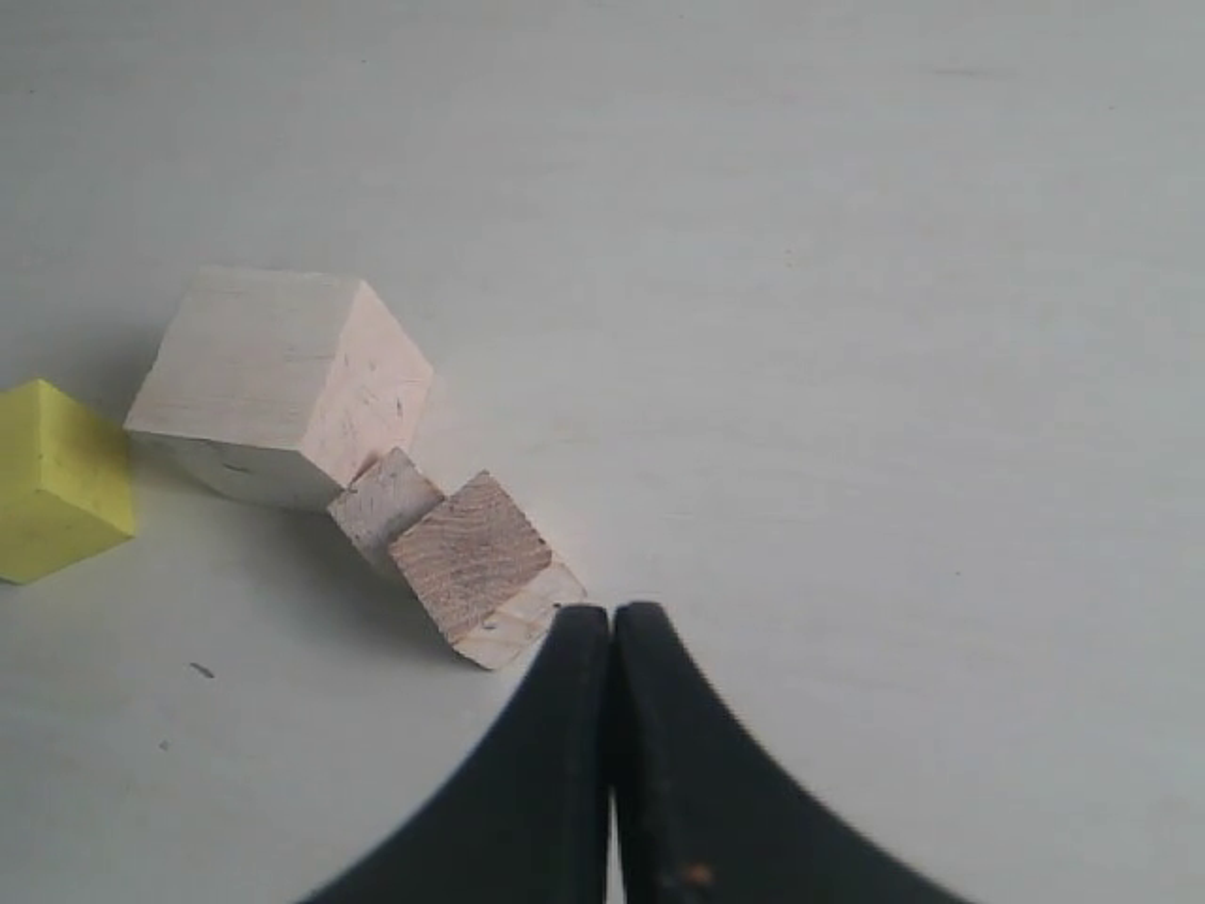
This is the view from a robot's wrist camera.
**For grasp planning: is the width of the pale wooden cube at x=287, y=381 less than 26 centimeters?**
Yep.

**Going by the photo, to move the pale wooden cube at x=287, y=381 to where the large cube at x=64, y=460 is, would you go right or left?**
Left.

